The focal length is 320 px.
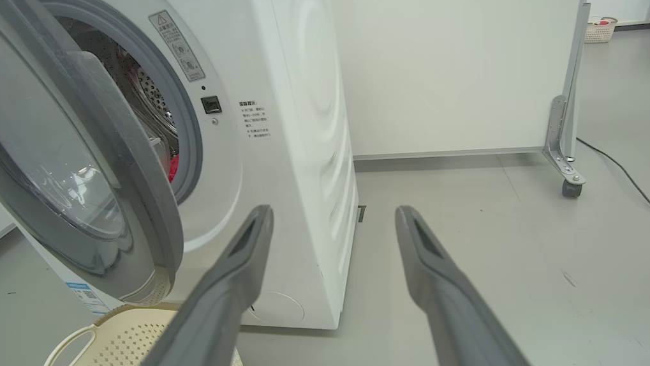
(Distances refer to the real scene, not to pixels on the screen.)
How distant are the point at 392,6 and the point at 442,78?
0.218m

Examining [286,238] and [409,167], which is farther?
[409,167]

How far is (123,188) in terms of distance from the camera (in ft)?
0.839

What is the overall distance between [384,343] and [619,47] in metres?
2.158

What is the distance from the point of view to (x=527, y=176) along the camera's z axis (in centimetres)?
88.0

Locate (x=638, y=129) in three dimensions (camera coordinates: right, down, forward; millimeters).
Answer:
(989, -170, 974)

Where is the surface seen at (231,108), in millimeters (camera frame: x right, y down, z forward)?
(-107, -85, 361)

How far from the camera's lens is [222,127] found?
0.379m

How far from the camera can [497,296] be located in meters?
0.580

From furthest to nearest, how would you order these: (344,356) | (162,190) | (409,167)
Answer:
(409,167) > (344,356) > (162,190)

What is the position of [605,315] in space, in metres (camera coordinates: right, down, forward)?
(0.463, 0.219, 0.510)

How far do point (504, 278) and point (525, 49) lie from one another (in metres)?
0.544

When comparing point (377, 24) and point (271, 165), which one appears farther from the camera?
point (377, 24)

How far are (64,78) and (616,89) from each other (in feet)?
5.713

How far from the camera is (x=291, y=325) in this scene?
557mm

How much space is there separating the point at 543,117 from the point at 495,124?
0.117m

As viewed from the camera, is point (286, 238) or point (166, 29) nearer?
point (166, 29)

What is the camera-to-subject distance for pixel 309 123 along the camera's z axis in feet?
1.468

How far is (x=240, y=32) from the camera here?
31.6cm

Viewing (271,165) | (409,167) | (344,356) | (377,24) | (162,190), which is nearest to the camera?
(162,190)

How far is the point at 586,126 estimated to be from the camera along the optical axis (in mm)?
1046

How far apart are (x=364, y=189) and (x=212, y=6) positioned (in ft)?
2.348

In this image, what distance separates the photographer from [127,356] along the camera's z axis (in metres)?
0.537
